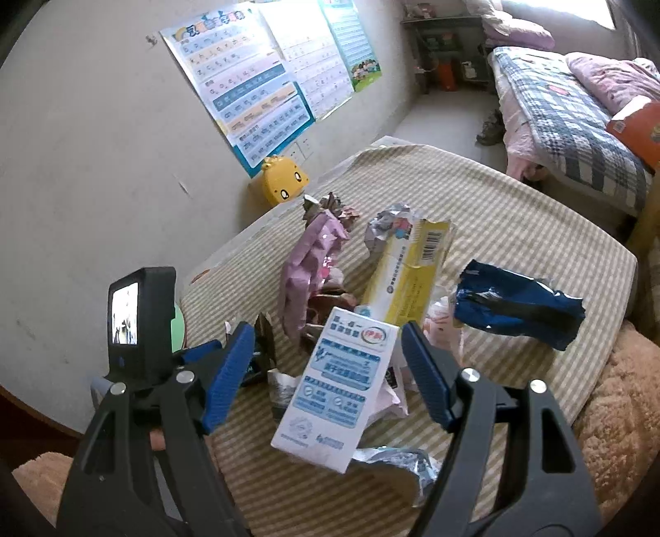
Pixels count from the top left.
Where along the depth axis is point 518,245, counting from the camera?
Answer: Approximately 232 millimeters
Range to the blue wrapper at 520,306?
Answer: Approximately 157 millimeters
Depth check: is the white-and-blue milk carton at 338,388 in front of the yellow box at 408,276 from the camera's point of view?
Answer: Yes
